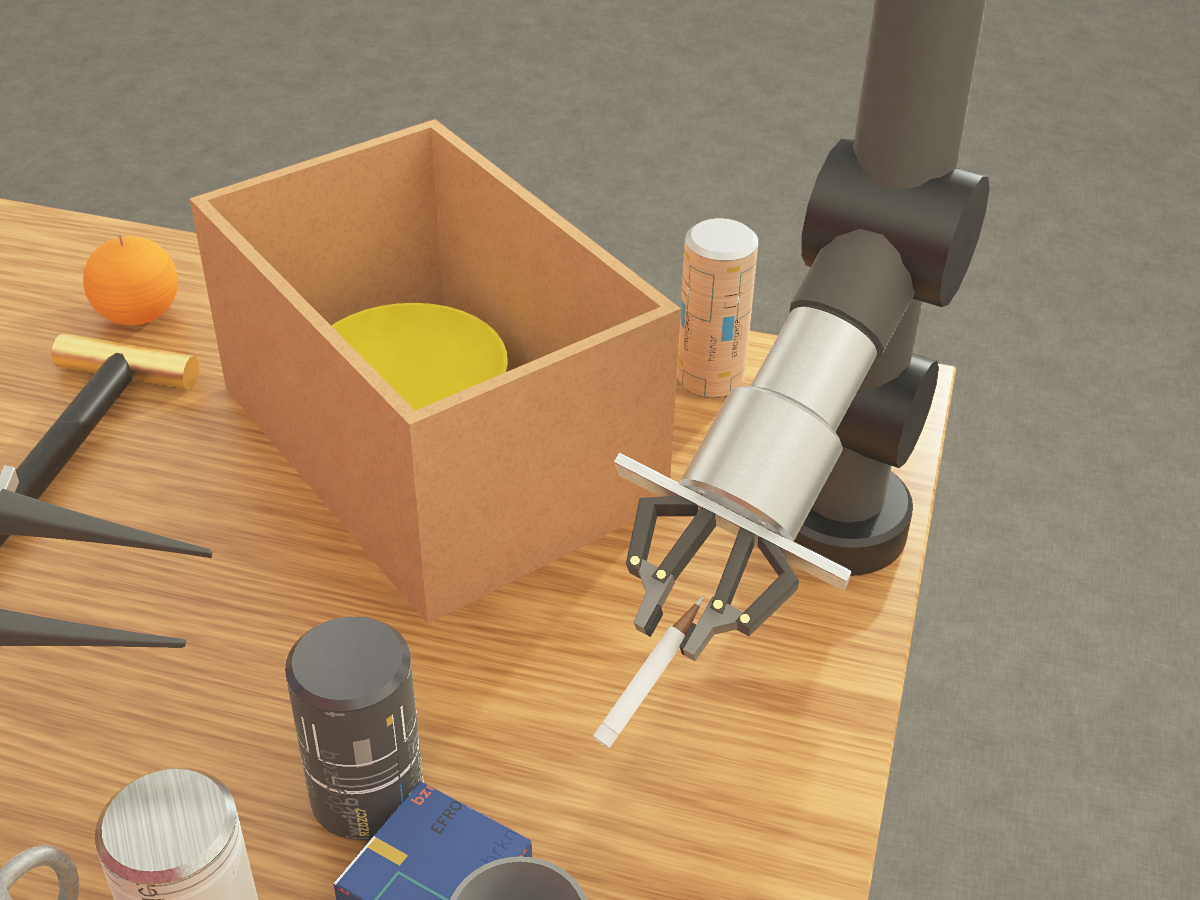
Can you tell how far the can near <716, 306> is from the camera, in inches? Number only. 43.0
Please tell me the depth of the pen near <645, 679> as seen from the camera. I need it in inches. Number only. 29.2
How far is the pen near <645, 679> located from the hammer near <96, 399>, in inches? Number only. 22.0
Of the two, the spot at pixel <1106, 638> and the spot at pixel <95, 258>, which one is farther back? spot at pixel <1106, 638>
